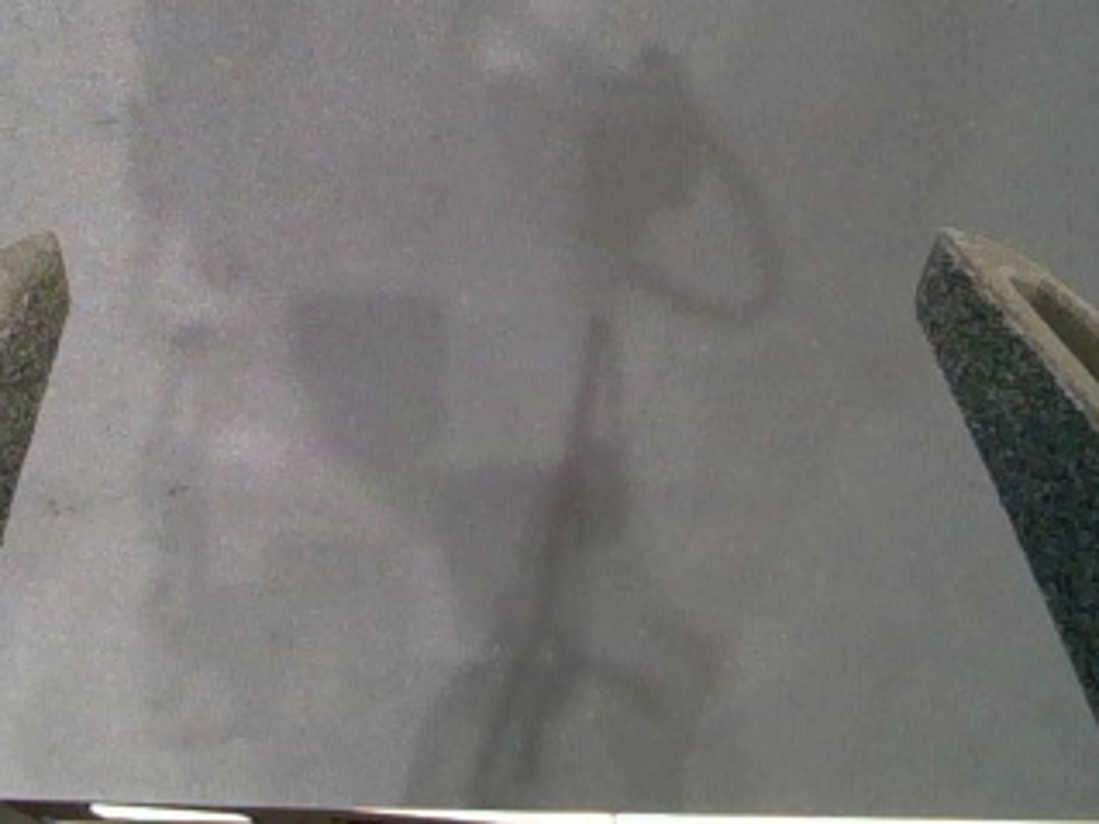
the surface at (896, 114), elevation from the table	0.0 centimetres
